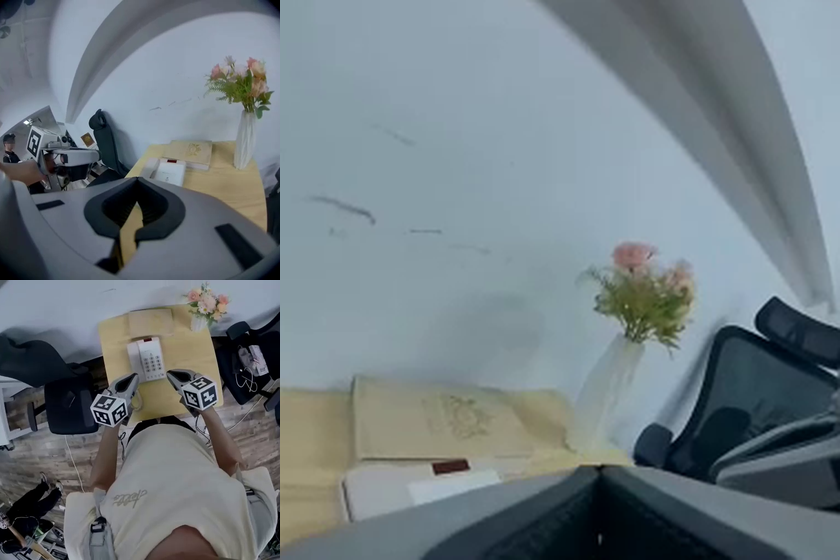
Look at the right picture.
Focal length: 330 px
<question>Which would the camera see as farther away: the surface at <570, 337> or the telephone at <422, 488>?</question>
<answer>surface at <570, 337></answer>
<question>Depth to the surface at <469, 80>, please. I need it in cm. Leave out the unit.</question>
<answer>40</answer>
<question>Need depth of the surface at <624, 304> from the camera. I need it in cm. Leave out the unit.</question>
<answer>47</answer>
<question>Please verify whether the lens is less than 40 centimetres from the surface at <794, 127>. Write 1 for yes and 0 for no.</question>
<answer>0</answer>
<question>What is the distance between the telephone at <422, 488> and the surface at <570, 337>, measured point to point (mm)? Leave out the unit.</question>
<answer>443</answer>
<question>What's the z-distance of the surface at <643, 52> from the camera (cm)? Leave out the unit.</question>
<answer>52</answer>
